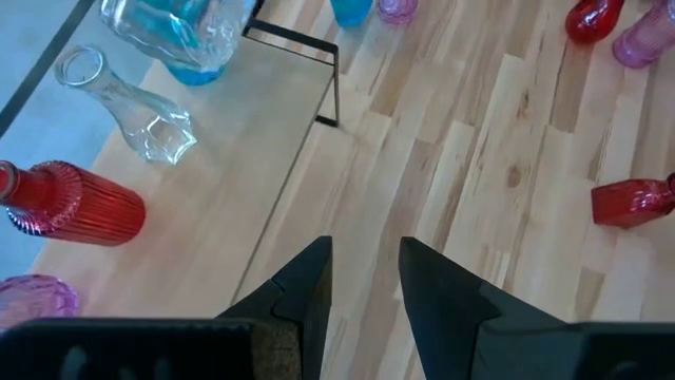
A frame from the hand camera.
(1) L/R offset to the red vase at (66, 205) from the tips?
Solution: Left: 213 mm.
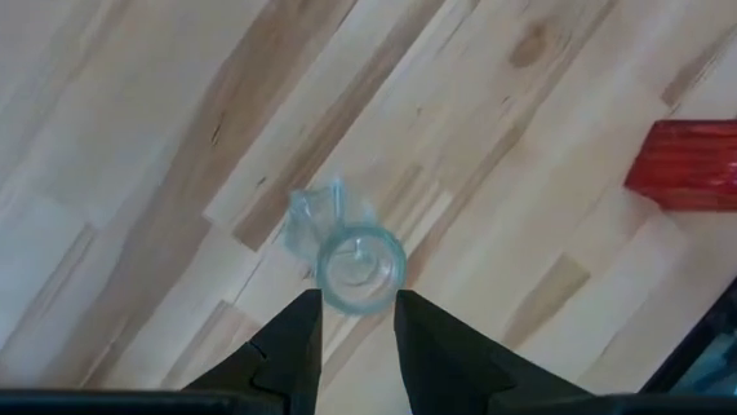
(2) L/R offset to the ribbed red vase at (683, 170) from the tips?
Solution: Right: 222 mm.
